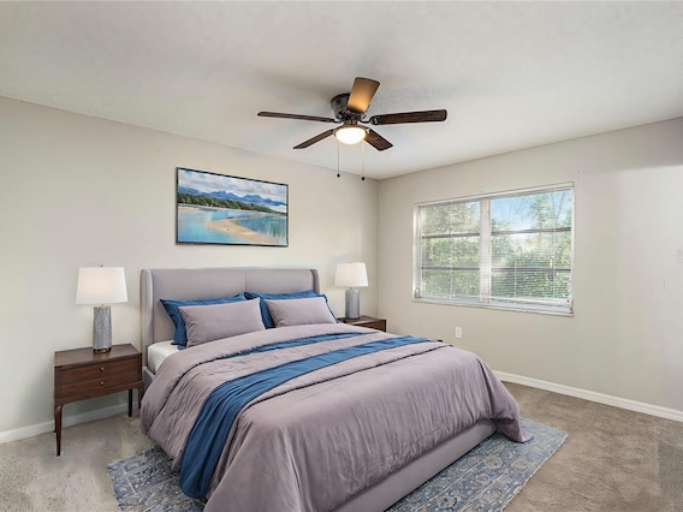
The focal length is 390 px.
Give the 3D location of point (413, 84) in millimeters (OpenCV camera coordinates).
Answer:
(486, -1168, 2643)

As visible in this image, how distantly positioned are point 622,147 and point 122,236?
4537 millimetres

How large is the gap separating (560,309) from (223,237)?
354cm

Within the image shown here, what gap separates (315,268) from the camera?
15.8 ft

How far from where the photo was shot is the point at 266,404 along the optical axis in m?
1.90

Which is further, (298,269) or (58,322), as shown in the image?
(298,269)

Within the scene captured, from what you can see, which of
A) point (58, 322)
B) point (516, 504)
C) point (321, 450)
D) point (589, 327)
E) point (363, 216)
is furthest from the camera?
point (363, 216)

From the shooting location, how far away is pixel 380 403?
2.08m

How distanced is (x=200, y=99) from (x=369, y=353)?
7.40ft

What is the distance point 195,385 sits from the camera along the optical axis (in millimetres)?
2287

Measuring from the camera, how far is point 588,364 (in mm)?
3726

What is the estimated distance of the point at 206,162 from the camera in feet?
12.7

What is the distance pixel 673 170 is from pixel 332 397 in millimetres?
3431

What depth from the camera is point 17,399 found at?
9.41ft

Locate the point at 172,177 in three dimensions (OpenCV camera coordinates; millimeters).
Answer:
(-1612, -750, 3658)

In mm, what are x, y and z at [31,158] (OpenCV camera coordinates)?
(-2379, -752, 2931)

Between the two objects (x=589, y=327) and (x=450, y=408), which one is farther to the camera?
(x=589, y=327)

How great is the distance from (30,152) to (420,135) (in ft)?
10.6

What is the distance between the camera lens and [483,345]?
4.49 m

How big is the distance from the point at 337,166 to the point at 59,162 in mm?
2892

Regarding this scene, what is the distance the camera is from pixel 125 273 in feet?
11.0

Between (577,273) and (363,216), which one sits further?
(363,216)

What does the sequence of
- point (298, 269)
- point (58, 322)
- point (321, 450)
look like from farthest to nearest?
point (298, 269) > point (58, 322) > point (321, 450)
